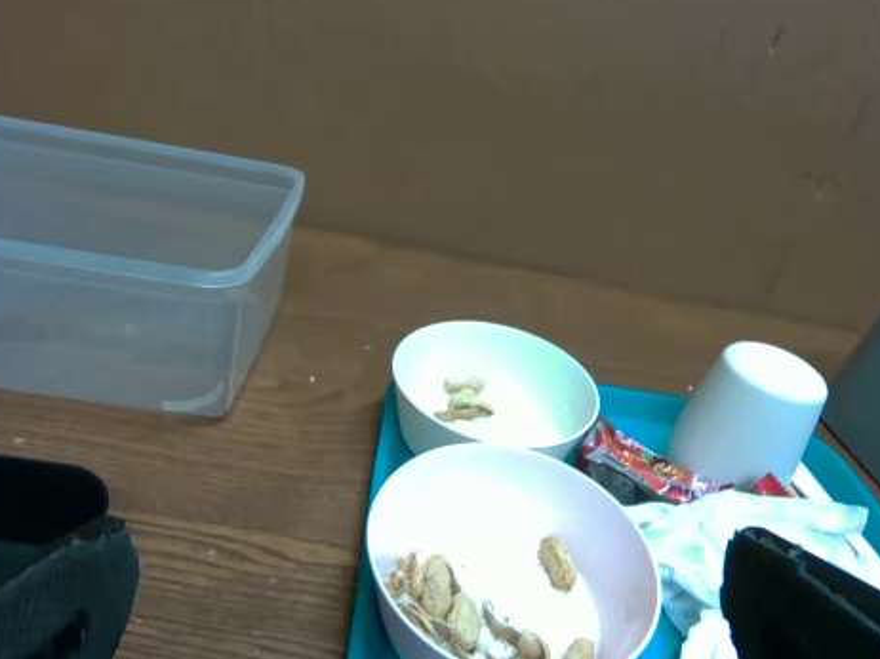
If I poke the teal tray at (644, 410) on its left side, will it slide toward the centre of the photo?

no

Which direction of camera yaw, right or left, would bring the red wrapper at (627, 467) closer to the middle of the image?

right

